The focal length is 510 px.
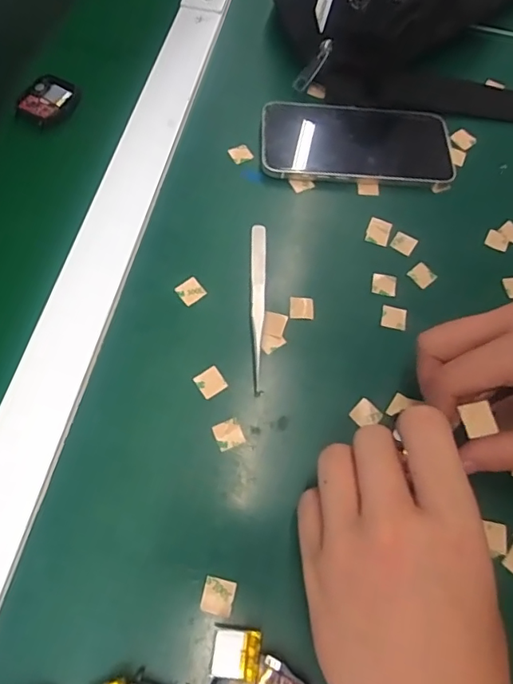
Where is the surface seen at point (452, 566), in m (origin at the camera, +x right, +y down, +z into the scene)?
(0.074, 0.085, 0.199)

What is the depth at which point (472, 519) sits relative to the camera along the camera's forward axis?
0.672 feet

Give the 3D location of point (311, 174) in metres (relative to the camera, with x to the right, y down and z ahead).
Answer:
(0.040, -0.123, 0.368)

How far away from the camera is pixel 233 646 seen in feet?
0.79

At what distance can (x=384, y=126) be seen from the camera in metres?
0.39

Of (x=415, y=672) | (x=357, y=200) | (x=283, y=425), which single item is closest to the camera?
(x=415, y=672)

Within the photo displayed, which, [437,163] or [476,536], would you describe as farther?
[437,163]

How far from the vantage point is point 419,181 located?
0.37 metres

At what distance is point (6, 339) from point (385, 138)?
3.060 ft

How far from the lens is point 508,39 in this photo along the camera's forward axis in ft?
1.51

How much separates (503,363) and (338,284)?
0.12 m

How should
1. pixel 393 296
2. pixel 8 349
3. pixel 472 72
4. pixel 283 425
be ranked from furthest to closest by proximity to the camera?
pixel 8 349
pixel 472 72
pixel 393 296
pixel 283 425

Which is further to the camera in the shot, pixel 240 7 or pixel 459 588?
pixel 240 7

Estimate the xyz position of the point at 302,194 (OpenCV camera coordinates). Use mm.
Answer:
(34, -109, 371)

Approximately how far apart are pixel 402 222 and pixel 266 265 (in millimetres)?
109

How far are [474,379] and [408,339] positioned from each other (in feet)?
0.25

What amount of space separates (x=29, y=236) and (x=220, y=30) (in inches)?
28.91

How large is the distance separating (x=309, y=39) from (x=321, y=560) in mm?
383

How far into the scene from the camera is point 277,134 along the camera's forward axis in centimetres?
37.7

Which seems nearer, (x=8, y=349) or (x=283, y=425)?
(x=283, y=425)

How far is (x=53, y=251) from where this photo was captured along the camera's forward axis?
105.2cm

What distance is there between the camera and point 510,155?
40.0 centimetres

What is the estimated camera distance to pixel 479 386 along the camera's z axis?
0.831 ft
